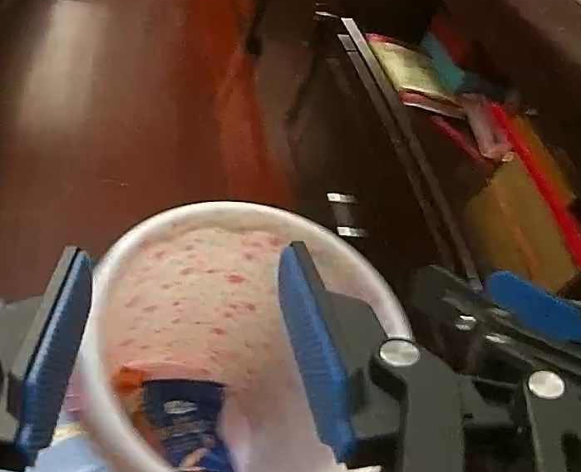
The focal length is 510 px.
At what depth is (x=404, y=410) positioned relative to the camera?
74 mm

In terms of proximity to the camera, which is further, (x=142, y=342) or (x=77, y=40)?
(x=77, y=40)

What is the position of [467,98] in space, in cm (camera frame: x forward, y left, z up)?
(77.7, -29.4, 20.7)

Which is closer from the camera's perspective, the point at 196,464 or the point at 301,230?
the point at 301,230

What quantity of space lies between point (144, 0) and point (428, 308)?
1.397m

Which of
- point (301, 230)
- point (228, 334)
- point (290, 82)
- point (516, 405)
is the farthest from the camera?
point (290, 82)

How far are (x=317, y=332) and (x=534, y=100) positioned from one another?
467 millimetres

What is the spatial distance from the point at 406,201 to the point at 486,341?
1.700ft

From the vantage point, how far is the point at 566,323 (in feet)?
0.704

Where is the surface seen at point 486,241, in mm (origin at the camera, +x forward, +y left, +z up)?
(640, -258, -17)

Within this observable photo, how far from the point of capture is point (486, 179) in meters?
0.688

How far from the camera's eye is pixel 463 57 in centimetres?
76.5

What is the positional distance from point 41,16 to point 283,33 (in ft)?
2.032

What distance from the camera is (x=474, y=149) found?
718 millimetres

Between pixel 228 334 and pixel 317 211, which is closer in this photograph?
pixel 228 334

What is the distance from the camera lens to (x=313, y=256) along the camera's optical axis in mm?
395

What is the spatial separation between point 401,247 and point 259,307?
0.268 metres

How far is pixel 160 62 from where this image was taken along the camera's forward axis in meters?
1.170

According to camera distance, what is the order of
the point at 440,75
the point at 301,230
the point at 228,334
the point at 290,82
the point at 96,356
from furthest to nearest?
the point at 290,82 > the point at 440,75 > the point at 228,334 > the point at 301,230 > the point at 96,356

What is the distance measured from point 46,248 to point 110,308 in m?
0.518

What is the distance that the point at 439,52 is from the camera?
0.822m

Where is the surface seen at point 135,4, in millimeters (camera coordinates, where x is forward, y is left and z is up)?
(1283, 429, 648)

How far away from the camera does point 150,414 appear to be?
17.52 inches
